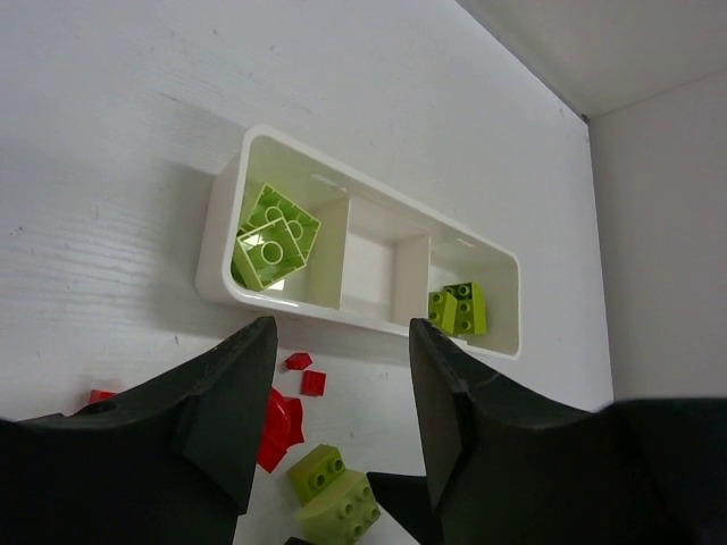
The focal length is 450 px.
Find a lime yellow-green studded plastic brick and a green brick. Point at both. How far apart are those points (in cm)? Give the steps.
Lime yellow-green studded plastic brick: at (470, 320), depth: about 39.9 cm
Green brick: at (319, 470), depth: about 28.4 cm
Difference in the image plane: about 15.0 cm
Depth difference = 39.9 - 28.4 = 11.5 cm
Total distance = sqrt(difference in the image plane^2 + depth difference^2) = sqrt(15.0^2 + 11.5^2) = 18.9 cm
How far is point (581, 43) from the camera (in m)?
0.632
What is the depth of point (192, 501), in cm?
7.7
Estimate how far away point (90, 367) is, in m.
0.223
